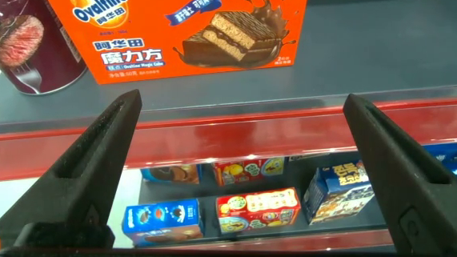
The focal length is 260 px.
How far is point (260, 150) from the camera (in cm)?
20.9
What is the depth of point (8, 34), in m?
0.181
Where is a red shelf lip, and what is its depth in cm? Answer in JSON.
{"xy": [230, 132], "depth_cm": 20.2}
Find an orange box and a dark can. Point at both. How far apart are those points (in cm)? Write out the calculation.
Orange box: pixel (182, 21), depth ≈ 18.2 cm
Dark can: pixel (21, 41), depth ≈ 18.6 cm
Difference in the image plane ≈ 11.7 cm
Depth difference = 18.6 - 18.2 = 0.4 cm
Straight-line distance = √(difference in the image plane² + depth difference²) = √(11.7² + 0.4²) = 11.7 cm
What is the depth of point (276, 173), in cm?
56.6
